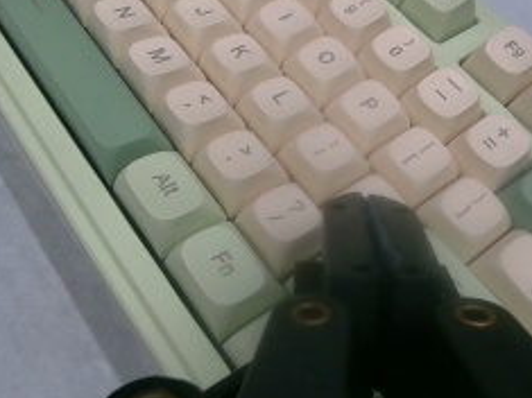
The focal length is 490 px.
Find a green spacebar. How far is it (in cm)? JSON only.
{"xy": [109, 120], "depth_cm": 11.7}
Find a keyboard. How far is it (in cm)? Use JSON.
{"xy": [225, 87], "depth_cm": 13.0}
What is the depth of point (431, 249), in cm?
8.4
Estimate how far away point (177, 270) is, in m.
0.106
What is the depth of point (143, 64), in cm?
12.6
